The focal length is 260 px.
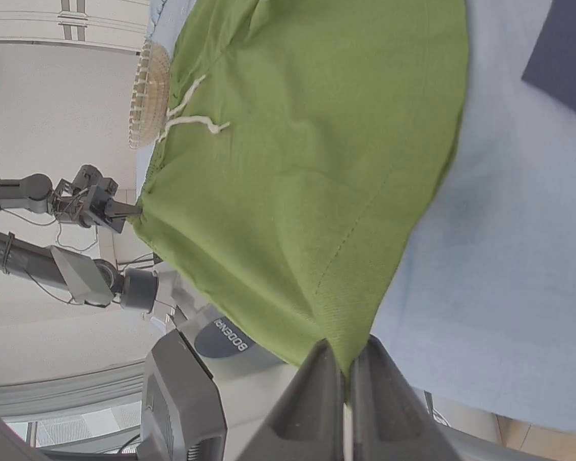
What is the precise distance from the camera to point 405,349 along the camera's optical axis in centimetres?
13.8

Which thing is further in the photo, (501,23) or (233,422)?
(233,422)

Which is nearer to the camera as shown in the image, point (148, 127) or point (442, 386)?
point (442, 386)

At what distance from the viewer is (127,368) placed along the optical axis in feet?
9.807

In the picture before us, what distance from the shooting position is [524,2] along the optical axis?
5.9cm

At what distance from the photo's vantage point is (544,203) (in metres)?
0.074

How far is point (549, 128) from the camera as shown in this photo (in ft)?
0.221

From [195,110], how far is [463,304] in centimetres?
36.3

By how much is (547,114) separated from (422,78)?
6.0cm

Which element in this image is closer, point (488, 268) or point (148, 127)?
point (488, 268)

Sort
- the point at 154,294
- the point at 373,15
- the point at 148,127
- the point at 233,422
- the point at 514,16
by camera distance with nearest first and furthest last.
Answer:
the point at 514,16, the point at 373,15, the point at 233,422, the point at 154,294, the point at 148,127

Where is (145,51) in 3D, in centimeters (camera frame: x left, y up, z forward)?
(32.9, 37.4, 47.6)

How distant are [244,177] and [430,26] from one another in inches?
7.15

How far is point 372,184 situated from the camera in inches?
4.92

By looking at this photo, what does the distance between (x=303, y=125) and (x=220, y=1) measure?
23.0 centimetres

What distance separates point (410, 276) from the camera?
0.132 metres

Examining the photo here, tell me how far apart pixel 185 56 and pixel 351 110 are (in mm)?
376

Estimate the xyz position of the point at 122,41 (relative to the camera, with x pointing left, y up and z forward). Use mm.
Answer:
(1532, 1569, 1822)

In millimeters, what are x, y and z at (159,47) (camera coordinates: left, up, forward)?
(319, 409, 509)

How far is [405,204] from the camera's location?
117 millimetres

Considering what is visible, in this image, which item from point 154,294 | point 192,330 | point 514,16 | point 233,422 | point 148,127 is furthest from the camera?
point 148,127

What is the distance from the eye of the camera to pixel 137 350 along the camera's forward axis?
3.116 metres

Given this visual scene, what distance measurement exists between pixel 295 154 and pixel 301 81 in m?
0.055
